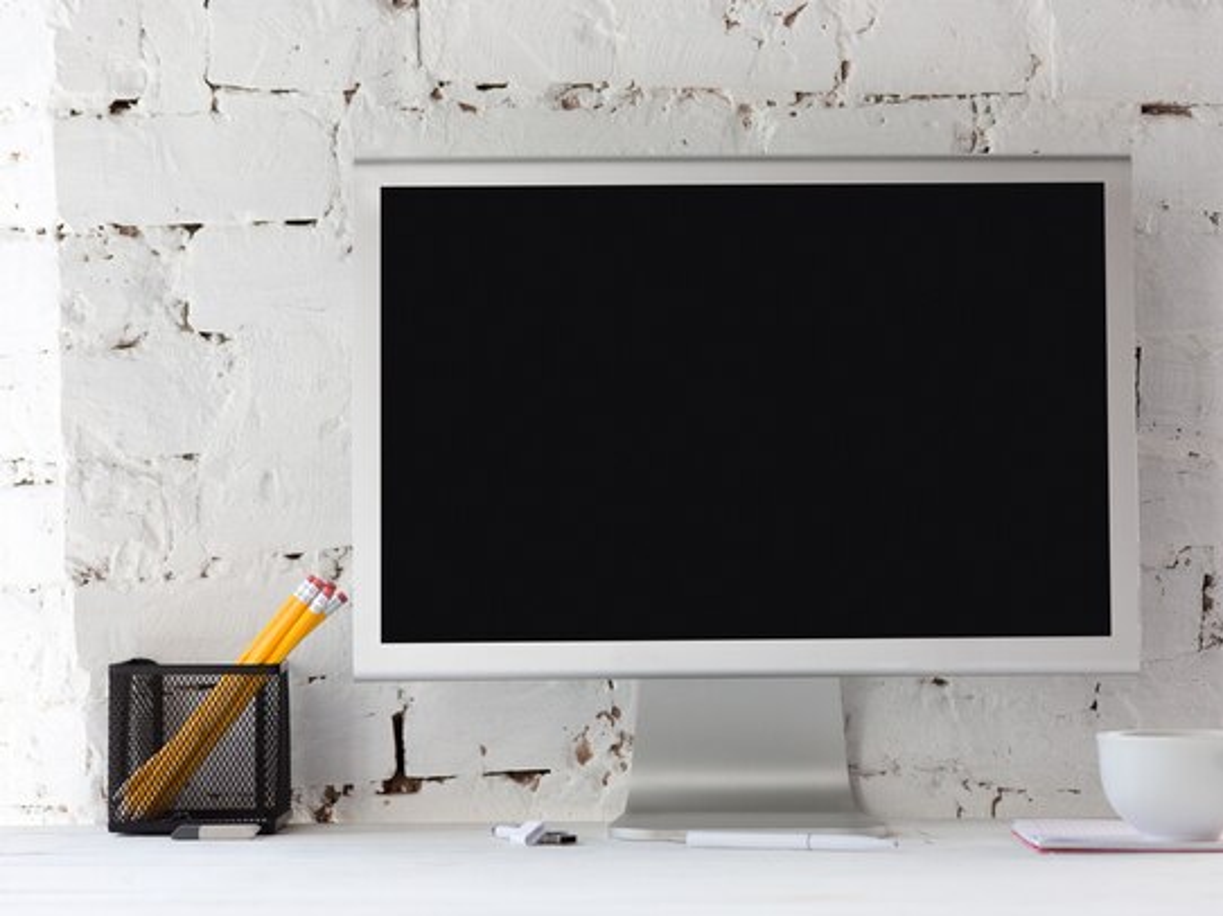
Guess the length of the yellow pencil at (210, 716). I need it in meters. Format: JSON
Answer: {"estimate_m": 0.18}
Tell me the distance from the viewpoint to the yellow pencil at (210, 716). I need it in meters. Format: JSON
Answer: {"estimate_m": 1.56}
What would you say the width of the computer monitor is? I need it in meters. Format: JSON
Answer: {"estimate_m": 0.48}
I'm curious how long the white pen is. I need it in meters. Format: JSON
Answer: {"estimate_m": 0.12}
